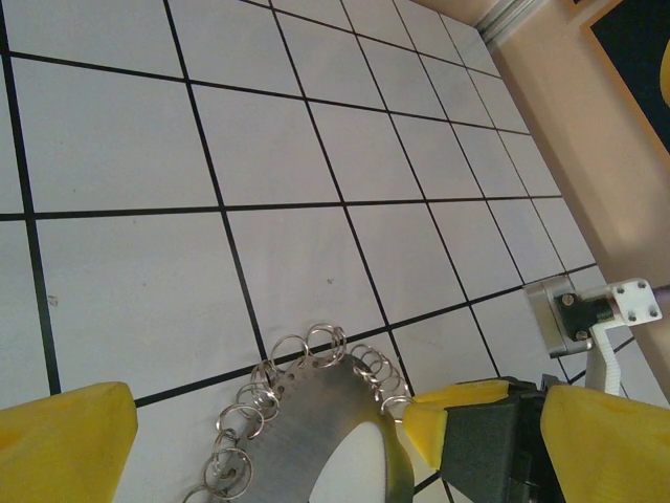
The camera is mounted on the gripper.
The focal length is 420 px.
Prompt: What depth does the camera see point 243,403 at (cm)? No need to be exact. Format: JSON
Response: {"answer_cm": 22}

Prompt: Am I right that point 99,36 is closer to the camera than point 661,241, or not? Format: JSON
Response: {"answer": true}

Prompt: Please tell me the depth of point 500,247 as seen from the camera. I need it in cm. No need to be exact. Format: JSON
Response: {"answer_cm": 42}

